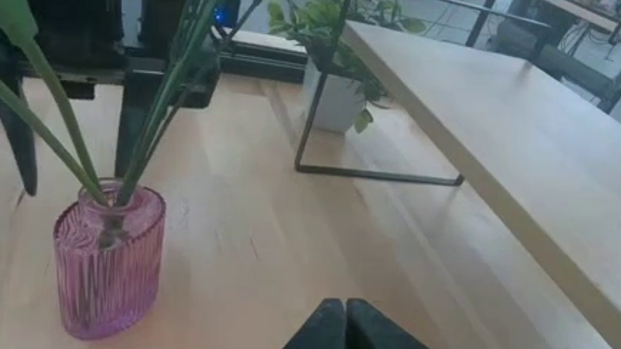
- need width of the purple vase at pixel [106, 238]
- 2.1 inches
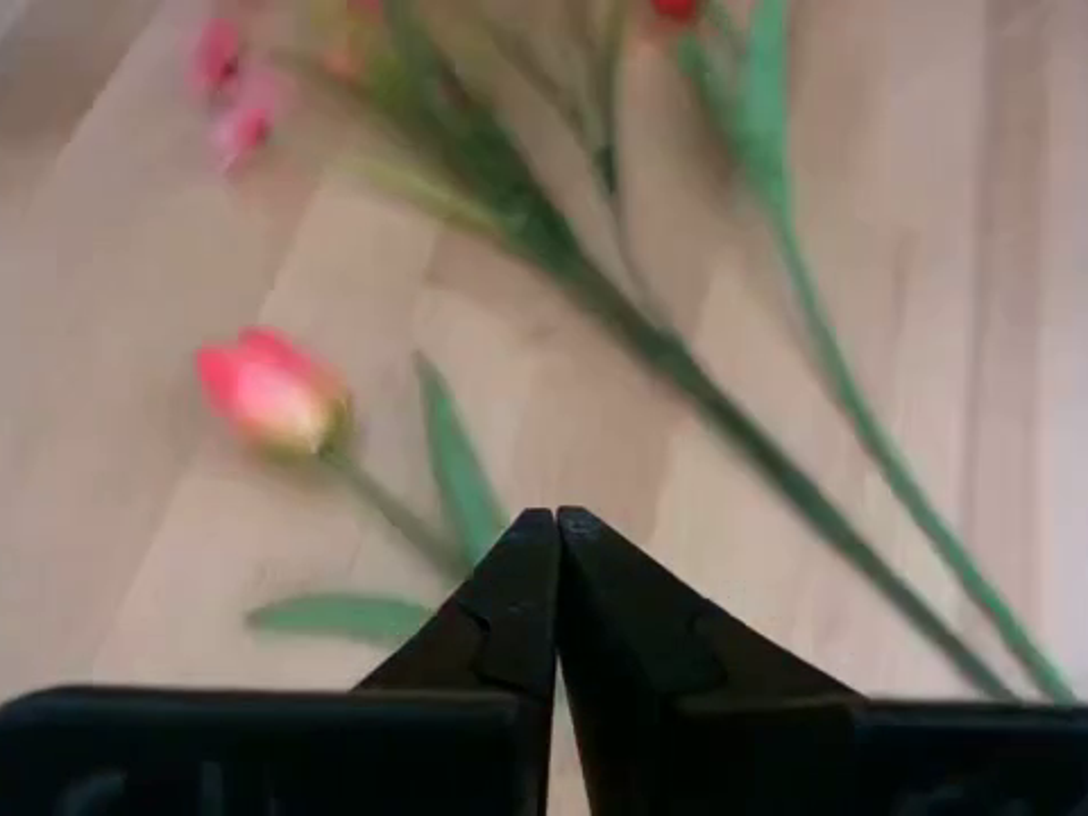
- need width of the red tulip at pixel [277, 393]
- 1.1 inches
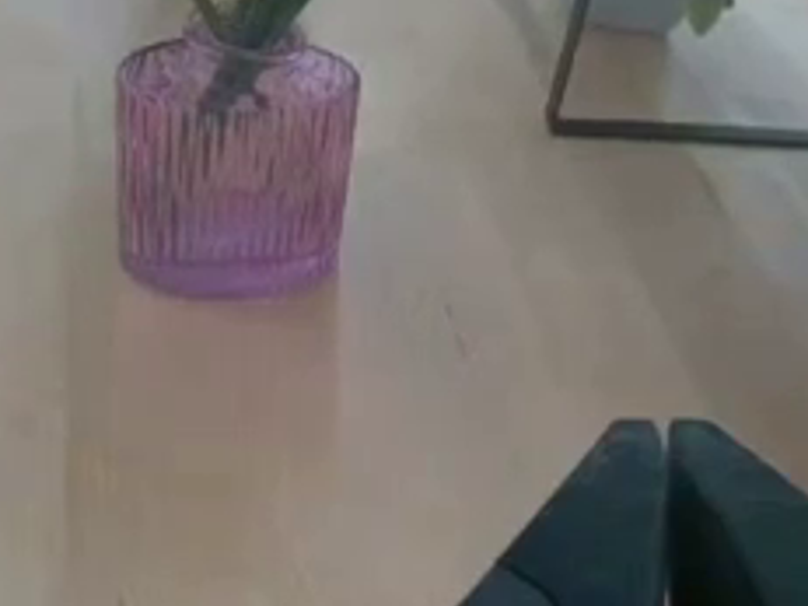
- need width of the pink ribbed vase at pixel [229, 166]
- 2.4 inches
